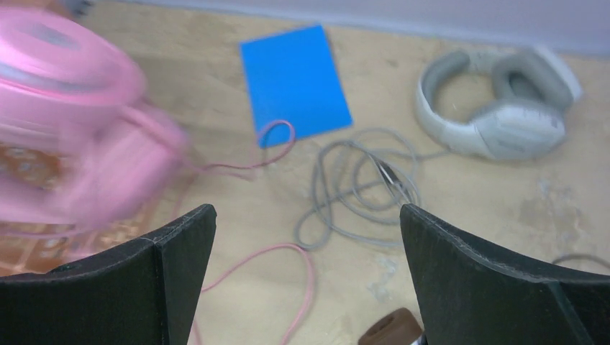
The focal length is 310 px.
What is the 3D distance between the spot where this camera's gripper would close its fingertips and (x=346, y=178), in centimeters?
33.7

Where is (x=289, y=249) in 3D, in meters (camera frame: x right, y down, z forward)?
(-0.031, 0.103, 0.450)

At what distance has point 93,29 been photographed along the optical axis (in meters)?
0.681

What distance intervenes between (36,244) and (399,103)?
22.12 inches

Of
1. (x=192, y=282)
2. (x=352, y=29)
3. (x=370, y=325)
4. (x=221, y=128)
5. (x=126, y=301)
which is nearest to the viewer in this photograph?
(x=126, y=301)

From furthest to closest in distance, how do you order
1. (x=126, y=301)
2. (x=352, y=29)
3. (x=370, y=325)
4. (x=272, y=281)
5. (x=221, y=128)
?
1. (x=352, y=29)
2. (x=221, y=128)
3. (x=272, y=281)
4. (x=370, y=325)
5. (x=126, y=301)

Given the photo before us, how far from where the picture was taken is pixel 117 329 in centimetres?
7.4

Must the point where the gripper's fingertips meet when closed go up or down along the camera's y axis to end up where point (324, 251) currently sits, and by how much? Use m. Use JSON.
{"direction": "down", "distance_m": 0.089}

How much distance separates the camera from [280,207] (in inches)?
18.72

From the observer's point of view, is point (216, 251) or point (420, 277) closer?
point (420, 277)

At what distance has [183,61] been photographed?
2.013 feet

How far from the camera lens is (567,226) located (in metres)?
0.420

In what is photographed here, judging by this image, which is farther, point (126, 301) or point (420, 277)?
point (420, 277)

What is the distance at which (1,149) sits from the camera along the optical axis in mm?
414

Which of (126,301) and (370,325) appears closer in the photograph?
(126,301)

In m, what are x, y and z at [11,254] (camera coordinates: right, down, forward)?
(-0.429, 0.109, 0.442)

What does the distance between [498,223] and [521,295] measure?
1.406ft

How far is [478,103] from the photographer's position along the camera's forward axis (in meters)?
0.506

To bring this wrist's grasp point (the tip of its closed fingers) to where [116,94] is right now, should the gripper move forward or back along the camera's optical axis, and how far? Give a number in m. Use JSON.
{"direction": "forward", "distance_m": 0.043}

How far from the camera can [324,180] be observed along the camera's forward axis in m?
0.484

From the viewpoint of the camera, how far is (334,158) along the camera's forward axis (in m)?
0.497

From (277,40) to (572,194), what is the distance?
0.536 meters

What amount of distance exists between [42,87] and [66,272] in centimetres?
14.7

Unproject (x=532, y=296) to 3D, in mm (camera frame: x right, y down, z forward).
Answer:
(44, 23, 61)

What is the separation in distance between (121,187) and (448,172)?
423 millimetres

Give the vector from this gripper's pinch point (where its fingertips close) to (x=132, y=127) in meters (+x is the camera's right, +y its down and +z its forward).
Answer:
(-0.115, -0.048, 0.053)

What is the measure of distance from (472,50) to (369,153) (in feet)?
0.790
